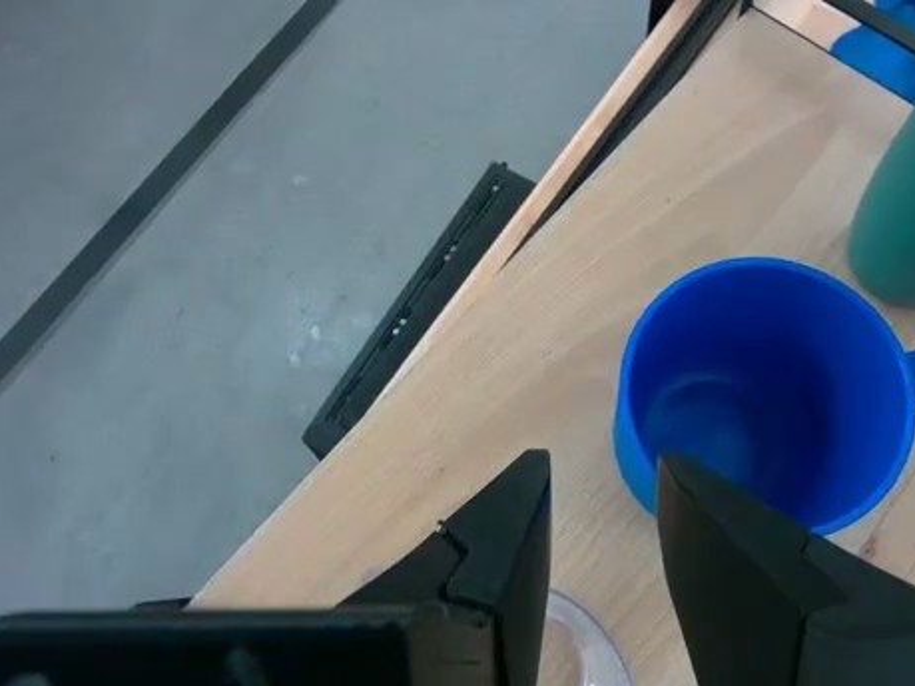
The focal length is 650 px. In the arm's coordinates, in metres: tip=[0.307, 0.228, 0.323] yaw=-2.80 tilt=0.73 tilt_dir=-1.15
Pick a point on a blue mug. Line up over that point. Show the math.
Blue mug: pixel (776, 387)
Spot straight below the gripper: (602, 568)
Offset right in the image: about 0.071 m
Offset up in the image: about 0.064 m
Image right, in the arm's axes = (cos(yaw), sin(yaw)) = (cos(-2.80), sin(-2.80)) = (-0.942, -0.335)
Image up, in the arm's axes = (-sin(yaw), cos(yaw)) = (0.335, -0.942)
Move = offset right * image right + offset up * image up = 0.071 * (-0.942, -0.335) + 0.064 * (0.335, -0.942) = (-0.045, -0.084) m
Goal = tip + move = (0.307, 0.228) + (-0.045, -0.084) = (0.262, 0.144) m
Length of the move = sqrt((-0.045)^2 + (-0.084)^2) = 0.095 m
Already lined up (within 0.02 m)? 0.095 >= 0.02, so no
